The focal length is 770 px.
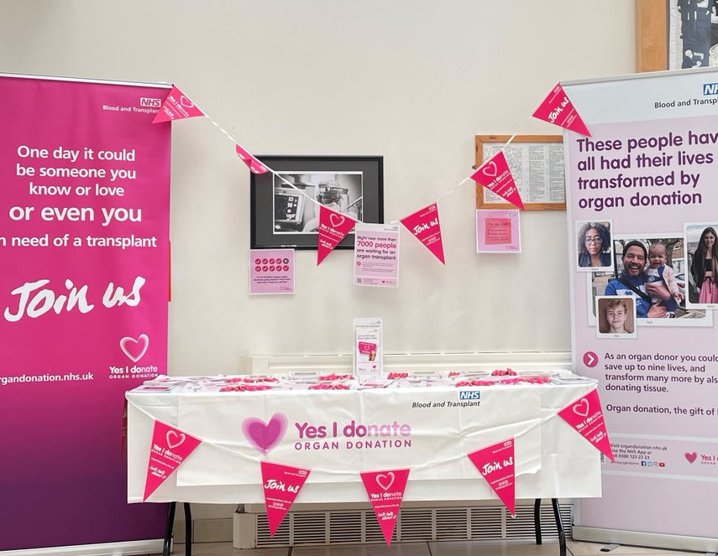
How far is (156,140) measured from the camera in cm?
330

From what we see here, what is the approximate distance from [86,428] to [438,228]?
1.74 meters

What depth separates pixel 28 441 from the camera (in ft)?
10.3

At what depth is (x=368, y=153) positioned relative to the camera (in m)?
3.57

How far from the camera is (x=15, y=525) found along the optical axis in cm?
312

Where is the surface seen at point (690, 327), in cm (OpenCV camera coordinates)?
(140, 21, 331)

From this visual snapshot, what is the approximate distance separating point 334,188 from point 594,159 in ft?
3.83

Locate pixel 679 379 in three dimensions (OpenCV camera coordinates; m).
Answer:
(1.35, 0.43, 3.31)

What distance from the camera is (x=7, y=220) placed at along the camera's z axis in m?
3.10

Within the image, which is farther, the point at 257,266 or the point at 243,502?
the point at 257,266

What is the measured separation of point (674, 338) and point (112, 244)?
2.43 m

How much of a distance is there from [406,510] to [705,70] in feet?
7.57

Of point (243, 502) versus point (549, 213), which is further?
point (549, 213)

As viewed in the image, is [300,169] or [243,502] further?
[300,169]

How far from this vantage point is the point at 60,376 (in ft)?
10.3

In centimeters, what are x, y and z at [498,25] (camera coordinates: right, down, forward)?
(66, -119, 363)

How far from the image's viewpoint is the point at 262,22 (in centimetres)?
353

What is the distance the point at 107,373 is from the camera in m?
3.20

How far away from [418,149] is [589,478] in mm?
1613

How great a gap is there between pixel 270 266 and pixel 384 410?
972 mm

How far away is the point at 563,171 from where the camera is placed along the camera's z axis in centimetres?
362
